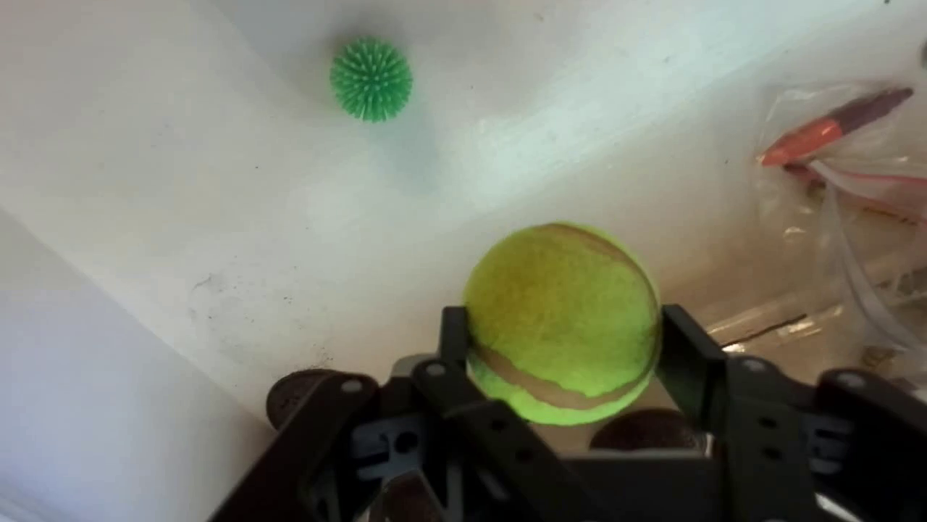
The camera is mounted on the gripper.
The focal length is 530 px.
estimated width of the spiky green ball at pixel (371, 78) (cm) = 4
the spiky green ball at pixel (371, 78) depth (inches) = 9
